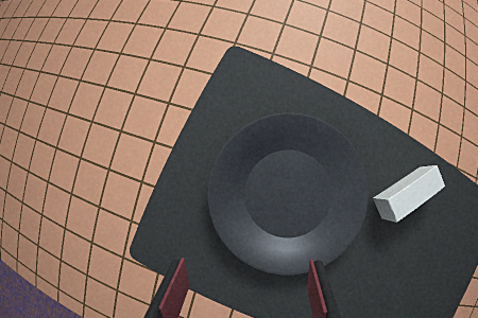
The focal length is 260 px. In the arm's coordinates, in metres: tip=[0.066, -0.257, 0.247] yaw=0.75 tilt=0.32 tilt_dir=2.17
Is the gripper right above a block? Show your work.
Block: at (409, 193)
Spot straight below the gripper: (248, 229)
Offset right in the image ≈ 0.180 m
Offset up in the image ≈ 0.037 m
Image right, in the arm's axes = (cos(yaw), sin(yaw)) = (cos(0.75), sin(0.75)) = (0.732, 0.682)
Image up, in the arm's axes = (-sin(yaw), cos(yaw)) = (-0.682, 0.732)
Move = offset right × image right + offset up × image up = 0.180 × (0.732, 0.682) + 0.037 × (-0.682, 0.732) = (0.107, 0.150) m
New position = tip + move = (0.066, -0.257) + (0.107, 0.150) = (0.173, -0.107) m
Distance to move = √(0.107² + 0.150²) = 0.184 m
Lined up (within 0.02 m)? 0.184 ≥ 0.02, so no
